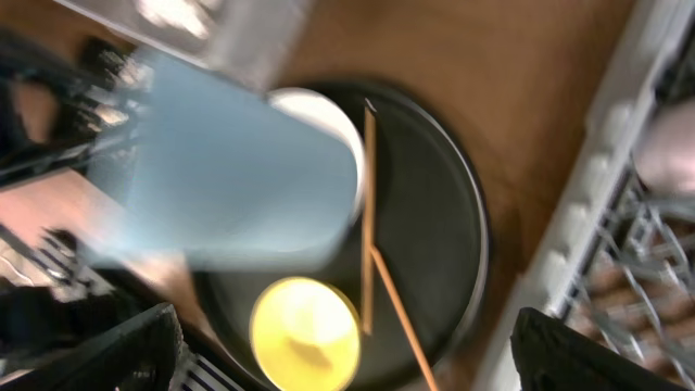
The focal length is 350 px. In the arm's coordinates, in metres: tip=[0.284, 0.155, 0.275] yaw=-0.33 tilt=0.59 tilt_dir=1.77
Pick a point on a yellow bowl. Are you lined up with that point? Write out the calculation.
Yellow bowl: pixel (305, 331)
Going straight down, the gripper lands at: (434, 248)
Offset right in the picture ≈ -0.144 m
Offset up in the picture ≈ -0.101 m
Picture right, in the arm's axes = (cos(yaw), sin(yaw)) = (cos(-0.33), sin(-0.33)) = (0.946, -0.324)
Picture up, in the arm's axes = (-sin(yaw), cos(yaw)) = (0.324, 0.946)
Move = offset right × picture right + offset up × picture up = -0.144 × (0.946, -0.324) + (-0.101) × (0.324, 0.946) = (-0.169, -0.049) m
New position = tip + move = (0.284, 0.155) + (-0.169, -0.049) = (0.115, 0.106) m
Length of the move = √((-0.169)² + (-0.049)²) = 0.176 m
Lined up (within 0.02 m)? 0.176 ≥ 0.02, so no
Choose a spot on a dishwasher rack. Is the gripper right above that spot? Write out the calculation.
Dishwasher rack: pixel (604, 205)
Going straight down, the gripper lands at: (434, 248)
Offset right in the picture ≈ 0.128 m
Offset up in the picture ≈ 0.040 m
Picture right, in the arm's axes = (cos(yaw), sin(yaw)) = (cos(-0.33), sin(-0.33)) = (0.946, -0.324)
Picture up, in the arm's axes = (-sin(yaw), cos(yaw)) = (0.324, 0.946)
Move = offset right × picture right + offset up × picture up = 0.128 × (0.946, -0.324) + 0.040 × (0.324, 0.946) = (0.134, -0.004) m
New position = tip + move = (0.284, 0.155) + (0.134, -0.004) = (0.418, 0.151) m
Length of the move = √(0.134² + (-0.004)²) = 0.134 m
Lined up (within 0.02 m)? 0.134 ≥ 0.02, so no
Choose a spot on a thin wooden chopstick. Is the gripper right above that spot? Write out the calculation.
Thin wooden chopstick: pixel (377, 256)
Going straight down, the gripper lands at: (434, 248)
Offset right in the picture ≈ -0.059 m
Offset up in the picture ≈ -0.011 m
Picture right, in the arm's axes = (cos(yaw), sin(yaw)) = (cos(-0.33), sin(-0.33)) = (0.946, -0.324)
Picture up, in the arm's axes = (-sin(yaw), cos(yaw)) = (0.324, 0.946)
Move = offset right × picture right + offset up × picture up = -0.059 × (0.946, -0.324) + (-0.011) × (0.324, 0.946) = (-0.059, 0.009) m
New position = tip + move = (0.284, 0.155) + (-0.059, 0.009) = (0.225, 0.164) m
Length of the move = √((-0.059)² + 0.009²) = 0.060 m
Lined up (within 0.02 m)? 0.060 ≥ 0.02, so no
